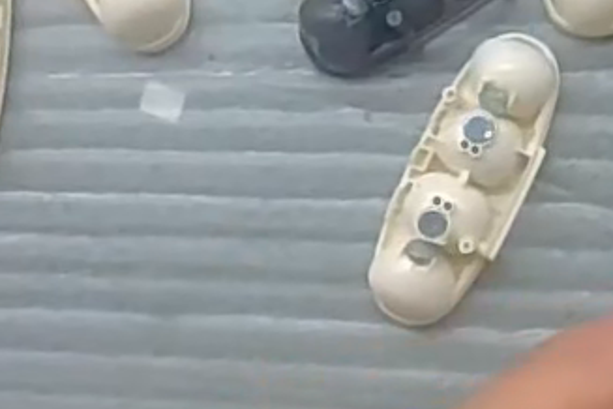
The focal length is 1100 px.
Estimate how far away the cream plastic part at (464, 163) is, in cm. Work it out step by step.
Edges: (537, 40), (395, 323)
True size ≈ 6.5 cm
Size in the image = √((537 − 395)² + (323 − 40)²) = 317 px
Depth = focal length × true size ÷ size in the image = 1100 × 6.5 ÷ 317 = 22.6 cm
